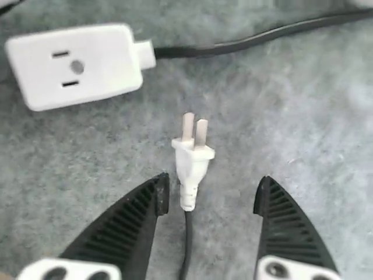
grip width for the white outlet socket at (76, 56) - 0.029 m
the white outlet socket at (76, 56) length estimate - 0.056 m
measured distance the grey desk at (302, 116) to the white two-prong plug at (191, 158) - 0.073 m
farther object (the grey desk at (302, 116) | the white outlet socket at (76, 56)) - The grey desk
